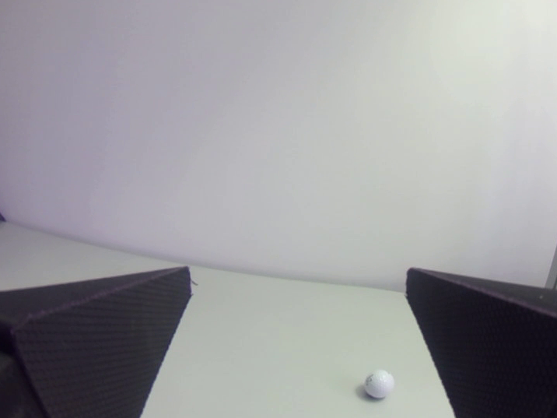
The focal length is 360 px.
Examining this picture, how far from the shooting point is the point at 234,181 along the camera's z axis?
81.7 cm

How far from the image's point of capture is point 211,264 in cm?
87.8

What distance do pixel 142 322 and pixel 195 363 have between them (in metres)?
0.48

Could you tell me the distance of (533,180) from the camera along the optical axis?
73.1cm

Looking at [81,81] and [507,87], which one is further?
[81,81]

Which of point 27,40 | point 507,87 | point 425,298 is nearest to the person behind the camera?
point 425,298

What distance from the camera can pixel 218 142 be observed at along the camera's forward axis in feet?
2.62

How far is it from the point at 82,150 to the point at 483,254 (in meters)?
1.08

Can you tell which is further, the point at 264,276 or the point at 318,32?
the point at 264,276

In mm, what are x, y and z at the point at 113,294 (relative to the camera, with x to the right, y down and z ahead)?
(-36, 19, 70)

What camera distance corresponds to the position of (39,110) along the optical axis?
833mm

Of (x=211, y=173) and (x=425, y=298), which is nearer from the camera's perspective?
(x=425, y=298)

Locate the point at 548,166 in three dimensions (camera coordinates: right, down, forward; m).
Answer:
(0.690, -0.099, 0.716)

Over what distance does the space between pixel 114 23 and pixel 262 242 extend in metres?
0.67

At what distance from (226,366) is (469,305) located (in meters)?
0.51

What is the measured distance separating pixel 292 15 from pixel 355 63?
0.18m

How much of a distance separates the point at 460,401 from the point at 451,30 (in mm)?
827

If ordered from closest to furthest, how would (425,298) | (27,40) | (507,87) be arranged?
1. (425,298)
2. (507,87)
3. (27,40)

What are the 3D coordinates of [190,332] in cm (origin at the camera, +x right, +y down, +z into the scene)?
(-15.6, 21.7, 58.6)

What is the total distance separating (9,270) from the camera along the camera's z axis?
25.86 inches

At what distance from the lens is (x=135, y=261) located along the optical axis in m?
0.84

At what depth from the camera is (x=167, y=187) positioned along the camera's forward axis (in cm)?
84.1

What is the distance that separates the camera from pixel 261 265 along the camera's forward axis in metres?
0.86
